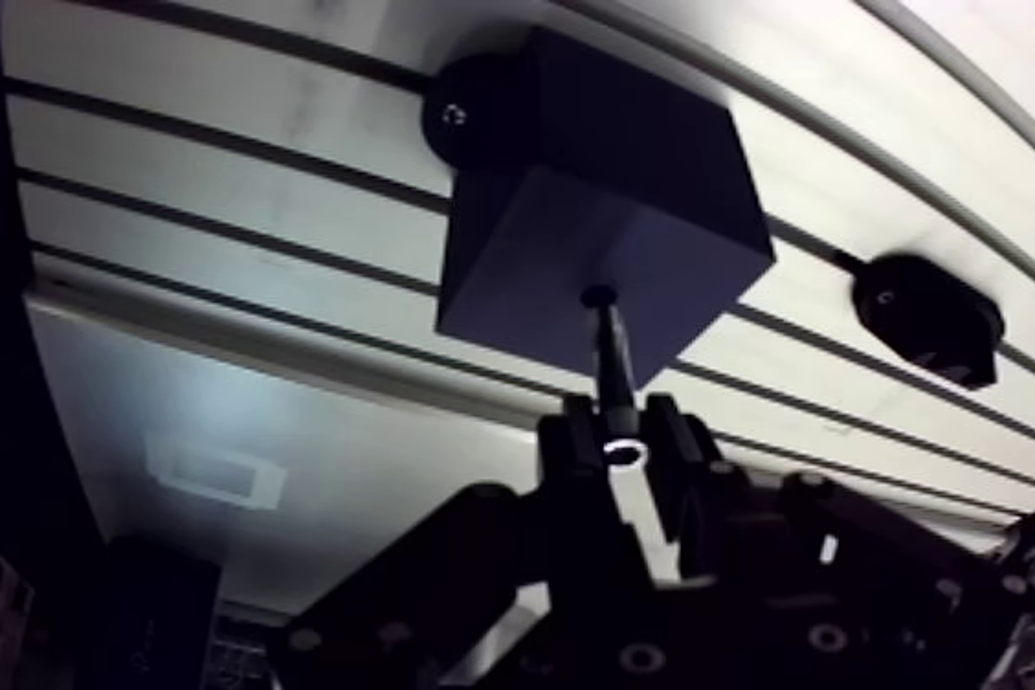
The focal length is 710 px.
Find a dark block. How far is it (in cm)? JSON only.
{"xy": [612, 202], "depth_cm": 16.9}
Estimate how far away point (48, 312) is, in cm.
31.5
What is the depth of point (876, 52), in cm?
19.3
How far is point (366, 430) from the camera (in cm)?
39.1
